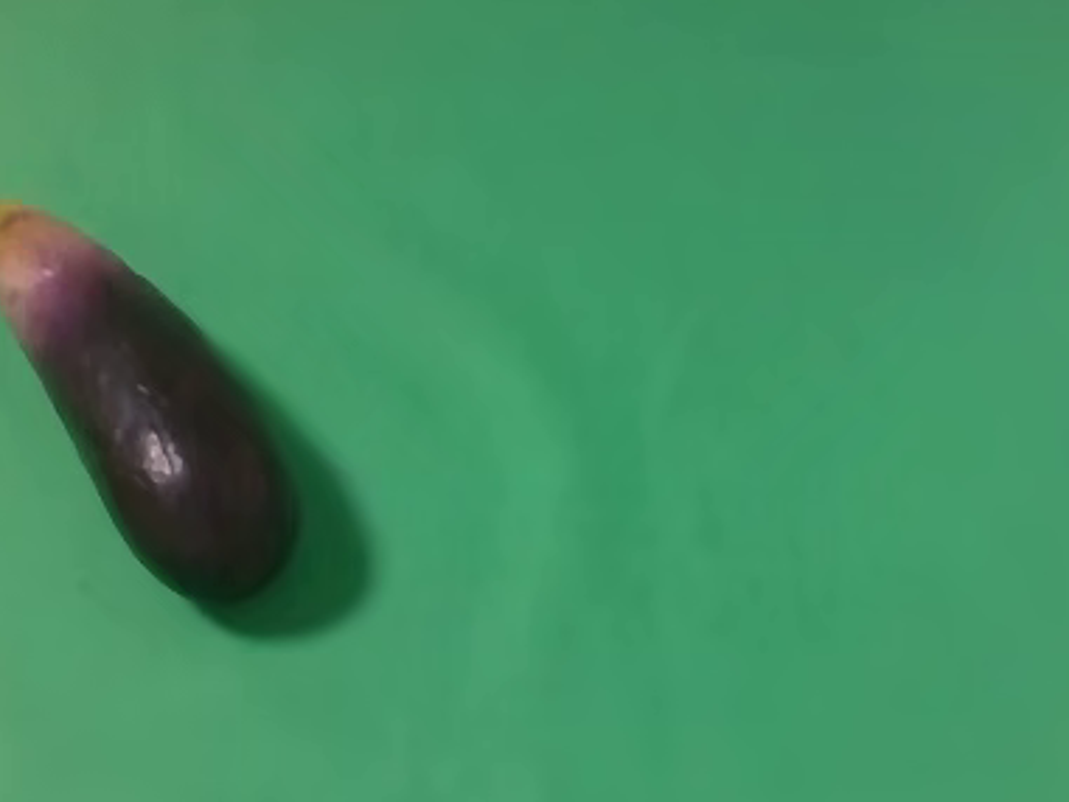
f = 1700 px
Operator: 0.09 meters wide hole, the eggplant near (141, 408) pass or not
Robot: yes
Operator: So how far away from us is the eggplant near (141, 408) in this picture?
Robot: About 0.408 meters from the camera.
